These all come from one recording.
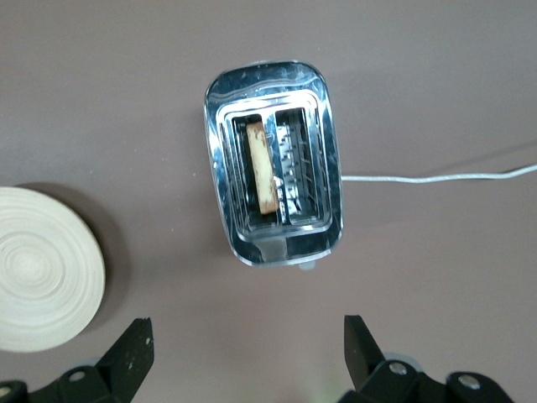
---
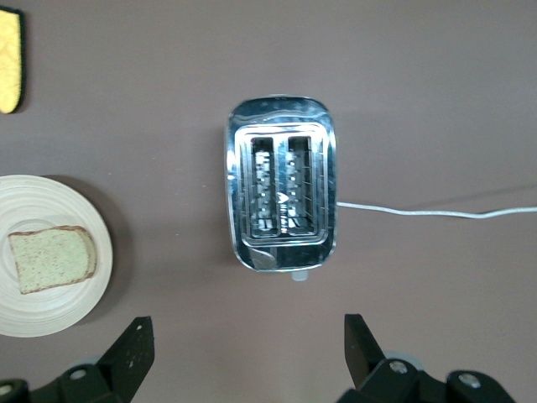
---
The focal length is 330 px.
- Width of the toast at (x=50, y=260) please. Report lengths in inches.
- Around 6.0 inches, I'd say.
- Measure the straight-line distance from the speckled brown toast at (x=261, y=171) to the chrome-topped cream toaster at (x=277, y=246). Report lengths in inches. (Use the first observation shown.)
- 3.9 inches
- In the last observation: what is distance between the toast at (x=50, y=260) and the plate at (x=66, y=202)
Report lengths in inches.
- Roughly 4.6 inches in a straight line.
